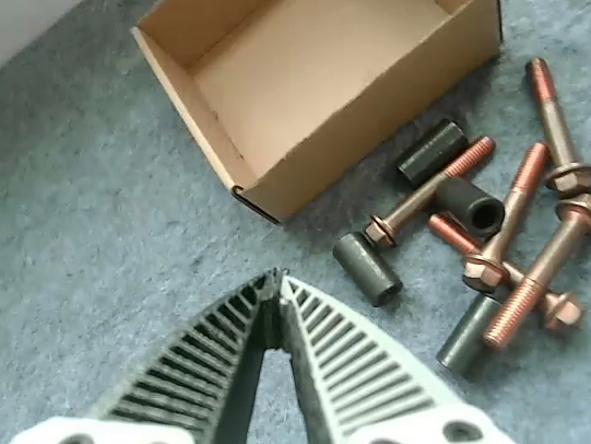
Operator: How far is the bolts at (543, 273) from me, looking through this camera? Reply in plain English.
Robot: From the look of it, the bolts at (543, 273) are 196 mm from the camera.
Operator: the sleeves at (368, 268) further than 100 mm from cam
Write 1 for yes and 0 for no.
Robot: 1
Operator: From where the camera stands, is the box at (385, 130) or the spot at (334, 65) closer? Reply in plain English.
Robot: For the box at (385, 130) versus the spot at (334, 65), closer to the camera is the box at (385, 130).
Operator: Is the distance from the camera to the spot at (538, 249) smaller than the distance from the camera to the spot at (225, 242)? Write 1 for yes and 0 for no.
Robot: 1
Operator: How big is the depth gap between the spot at (75, 208) and the spot at (459, 249)? Reply in plain English.
Robot: Relative to the spot at (459, 249), the spot at (75, 208) is further back by 131 mm.
